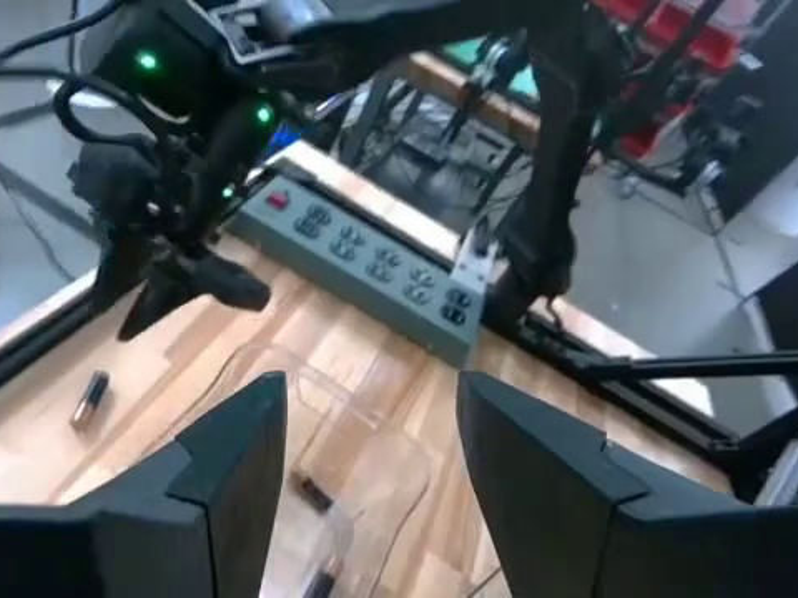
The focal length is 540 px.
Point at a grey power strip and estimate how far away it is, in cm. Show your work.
Location: (306, 233)
Edge pixels: (250, 198), (475, 334)
Span in the image = sqrt((475 - 250)**2 + (334 - 198)**2) = 263 px
True span ~ 31.6 cm
Distance = focal length * true span / span in the image = 540 * 31.6 / 263 = 64.9 cm
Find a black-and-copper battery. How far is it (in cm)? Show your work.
Location: (92, 397)
Edge pixels: (76, 429), (105, 372)
Span in the image = sqrt((105 - 76)**2 + (429 - 372)**2) = 64 px
True span ~ 5.0 cm
Distance = focal length * true span / span in the image = 540 * 5.0 / 64 = 42.2 cm
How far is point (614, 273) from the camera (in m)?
3.045
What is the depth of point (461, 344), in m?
0.625
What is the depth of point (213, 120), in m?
0.349
